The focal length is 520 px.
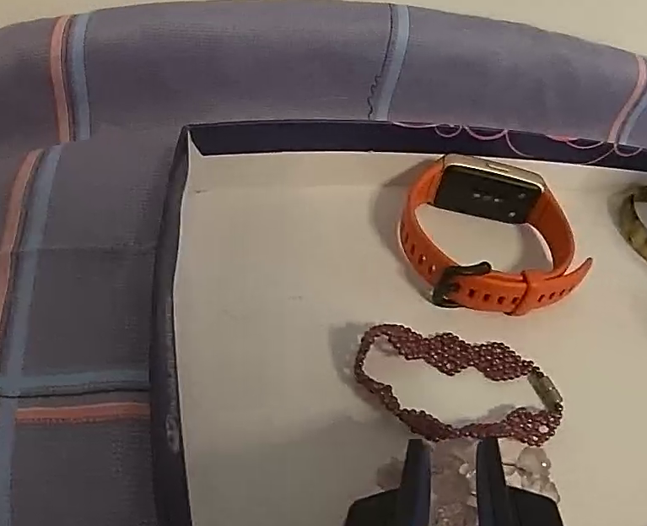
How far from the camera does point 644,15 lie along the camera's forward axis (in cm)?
26.2

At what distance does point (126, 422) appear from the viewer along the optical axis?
0.136 metres

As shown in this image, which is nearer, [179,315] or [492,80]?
[179,315]

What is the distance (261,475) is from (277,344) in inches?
1.63

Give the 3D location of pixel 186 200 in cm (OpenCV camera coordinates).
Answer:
(-5.2, -2.4, 19.0)

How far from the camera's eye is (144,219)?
18.6 cm

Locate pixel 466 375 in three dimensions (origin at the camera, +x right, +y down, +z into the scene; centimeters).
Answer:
(4.4, 3.5, 15.5)

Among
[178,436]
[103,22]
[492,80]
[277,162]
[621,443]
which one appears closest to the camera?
[178,436]

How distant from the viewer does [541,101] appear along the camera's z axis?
0.903 ft

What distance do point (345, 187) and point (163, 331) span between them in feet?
0.327

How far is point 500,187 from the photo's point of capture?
7.54 inches

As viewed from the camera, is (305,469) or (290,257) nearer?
(305,469)

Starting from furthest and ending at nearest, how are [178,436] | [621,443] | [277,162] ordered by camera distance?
[277,162] > [621,443] > [178,436]

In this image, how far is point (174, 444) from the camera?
0.366ft

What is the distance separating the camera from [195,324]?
15.8 cm

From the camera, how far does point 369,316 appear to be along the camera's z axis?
16.6 centimetres

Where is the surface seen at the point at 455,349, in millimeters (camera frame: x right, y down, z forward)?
(42, 28, 159)

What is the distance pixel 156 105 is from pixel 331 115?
91mm

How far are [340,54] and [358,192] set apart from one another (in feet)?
0.292

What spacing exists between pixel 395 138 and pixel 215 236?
0.077m

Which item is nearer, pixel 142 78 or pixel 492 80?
pixel 142 78

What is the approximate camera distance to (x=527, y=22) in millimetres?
266

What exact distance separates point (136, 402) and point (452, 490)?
9.3 centimetres
